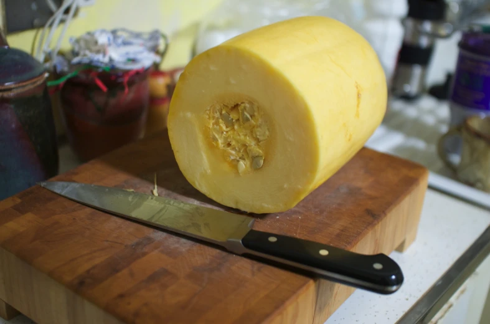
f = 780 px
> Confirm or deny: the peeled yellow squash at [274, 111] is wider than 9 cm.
Yes
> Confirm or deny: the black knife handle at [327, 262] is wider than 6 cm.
No
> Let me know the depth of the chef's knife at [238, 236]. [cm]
Somewhere near 64.8 cm.
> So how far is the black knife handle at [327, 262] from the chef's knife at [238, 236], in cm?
8.1 cm or so.
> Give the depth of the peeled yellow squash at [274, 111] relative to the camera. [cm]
Somewhere near 64.6 cm.
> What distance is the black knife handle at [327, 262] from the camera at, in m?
It's 0.612 m away.
